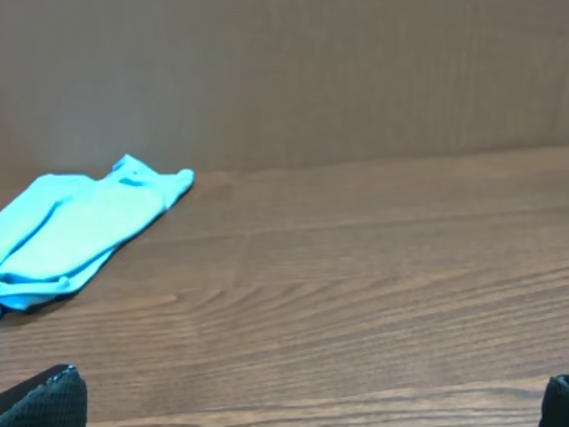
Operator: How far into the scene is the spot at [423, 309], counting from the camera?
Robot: 36.1 centimeters
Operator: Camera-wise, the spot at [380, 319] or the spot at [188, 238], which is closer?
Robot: The spot at [380, 319]
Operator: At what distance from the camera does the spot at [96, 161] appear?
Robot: 61.5 centimeters
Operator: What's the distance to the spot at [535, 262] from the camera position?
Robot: 39.9 centimeters
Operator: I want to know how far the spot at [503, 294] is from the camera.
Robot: 36.6 centimeters
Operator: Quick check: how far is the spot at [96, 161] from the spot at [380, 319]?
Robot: 42.6 centimeters
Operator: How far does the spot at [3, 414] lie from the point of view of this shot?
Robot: 7.4 centimeters
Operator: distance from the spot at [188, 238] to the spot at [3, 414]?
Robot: 41.0 centimeters
